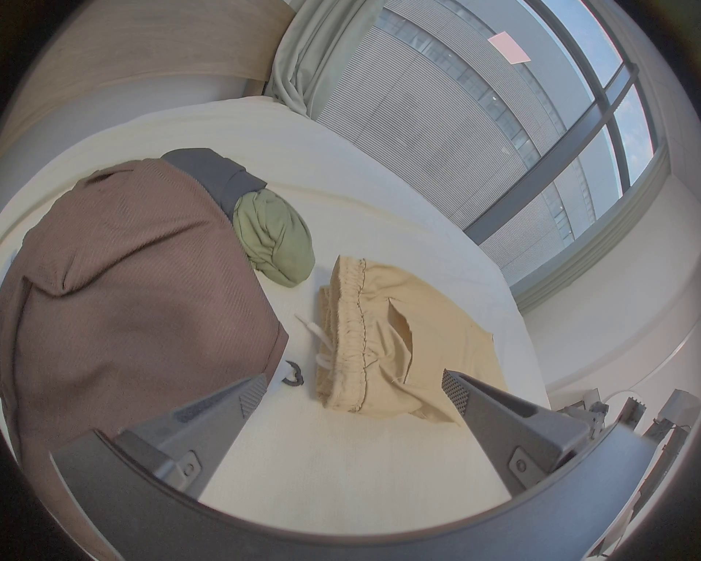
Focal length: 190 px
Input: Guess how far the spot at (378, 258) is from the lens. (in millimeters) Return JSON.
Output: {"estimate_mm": 345}
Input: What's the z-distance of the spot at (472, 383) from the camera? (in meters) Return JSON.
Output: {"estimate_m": 0.070}
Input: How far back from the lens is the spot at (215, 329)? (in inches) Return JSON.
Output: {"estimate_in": 5.0}
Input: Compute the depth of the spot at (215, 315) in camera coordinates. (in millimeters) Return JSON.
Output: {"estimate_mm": 130}
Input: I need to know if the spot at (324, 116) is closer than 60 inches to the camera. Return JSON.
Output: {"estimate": true}
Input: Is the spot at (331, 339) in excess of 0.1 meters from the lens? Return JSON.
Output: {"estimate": true}
